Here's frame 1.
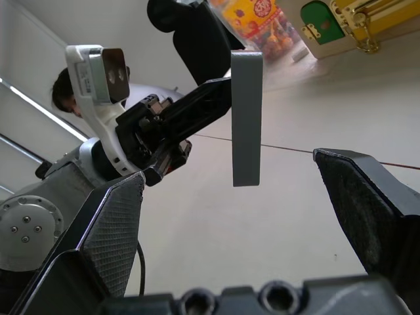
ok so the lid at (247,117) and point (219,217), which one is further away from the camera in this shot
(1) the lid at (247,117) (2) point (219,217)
(2)
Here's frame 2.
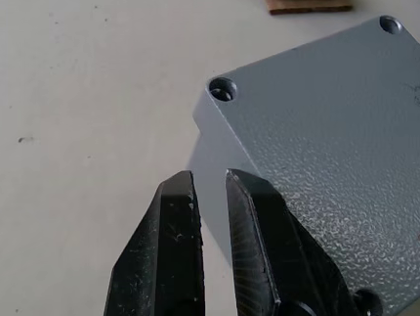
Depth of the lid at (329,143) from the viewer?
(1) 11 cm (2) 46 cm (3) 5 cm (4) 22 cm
(1)
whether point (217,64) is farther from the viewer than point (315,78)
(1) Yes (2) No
(1)
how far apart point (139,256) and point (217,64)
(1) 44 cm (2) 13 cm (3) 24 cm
(2)
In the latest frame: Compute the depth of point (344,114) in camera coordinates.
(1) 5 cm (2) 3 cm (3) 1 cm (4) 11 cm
(4)
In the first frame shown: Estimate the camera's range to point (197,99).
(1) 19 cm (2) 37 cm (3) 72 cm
(1)
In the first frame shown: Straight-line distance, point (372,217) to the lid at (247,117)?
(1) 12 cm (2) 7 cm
(2)
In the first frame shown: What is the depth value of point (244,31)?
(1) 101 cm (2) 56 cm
(2)
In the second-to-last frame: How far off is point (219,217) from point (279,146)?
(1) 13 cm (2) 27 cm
(1)
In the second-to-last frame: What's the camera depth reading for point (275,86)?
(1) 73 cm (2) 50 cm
(2)
